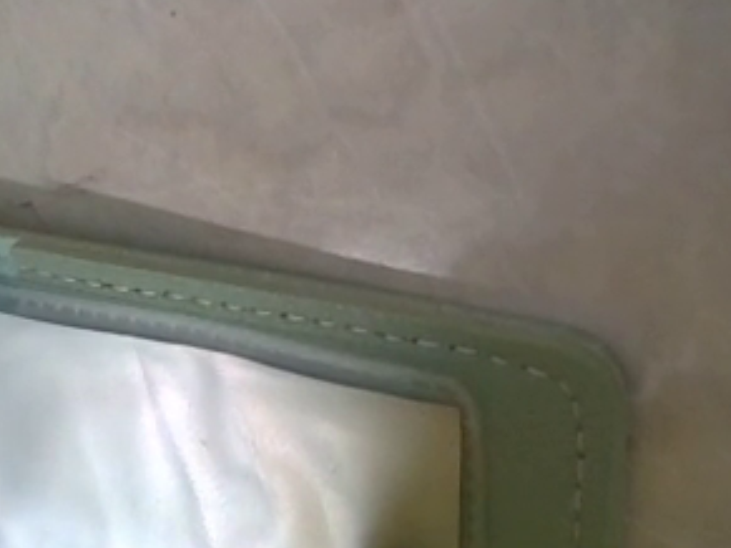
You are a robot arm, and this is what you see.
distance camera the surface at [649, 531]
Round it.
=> About 0.08 m.
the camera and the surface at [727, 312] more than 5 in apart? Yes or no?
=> no
